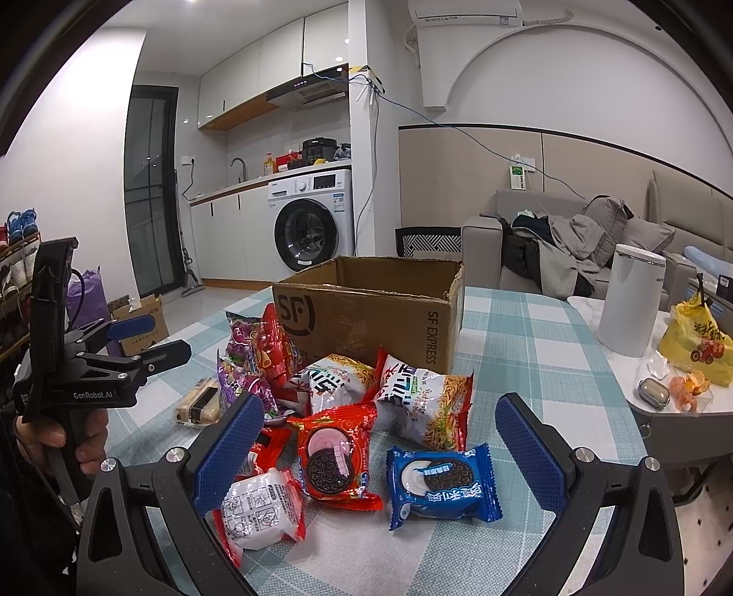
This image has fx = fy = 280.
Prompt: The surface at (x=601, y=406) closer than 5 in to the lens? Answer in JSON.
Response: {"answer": false}

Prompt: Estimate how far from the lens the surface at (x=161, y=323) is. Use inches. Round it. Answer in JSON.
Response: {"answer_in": 50}

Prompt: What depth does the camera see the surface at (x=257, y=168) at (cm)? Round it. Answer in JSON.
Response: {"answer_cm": 244}

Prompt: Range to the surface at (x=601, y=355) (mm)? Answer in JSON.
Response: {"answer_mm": 304}

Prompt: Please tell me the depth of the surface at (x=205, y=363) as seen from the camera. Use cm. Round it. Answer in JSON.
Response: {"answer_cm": 34}

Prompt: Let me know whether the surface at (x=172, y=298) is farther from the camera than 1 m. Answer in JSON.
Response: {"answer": true}

